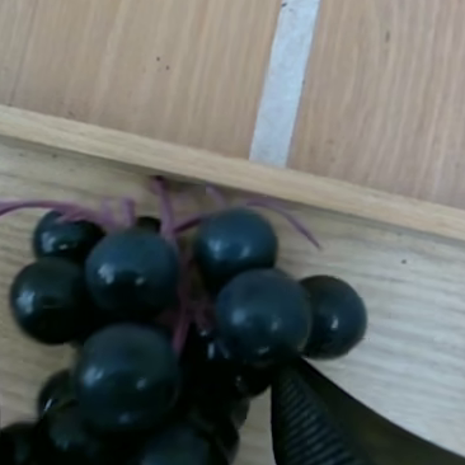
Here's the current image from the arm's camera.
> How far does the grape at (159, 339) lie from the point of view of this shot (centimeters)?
9.4 centimeters.
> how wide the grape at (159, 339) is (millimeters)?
19 millimeters.
